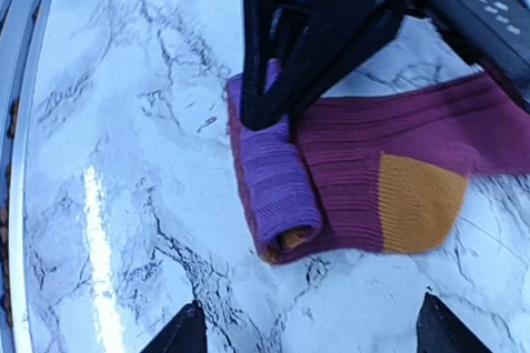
The sock at <385, 163> is located 10.1 cm from the end effector's fingertips.
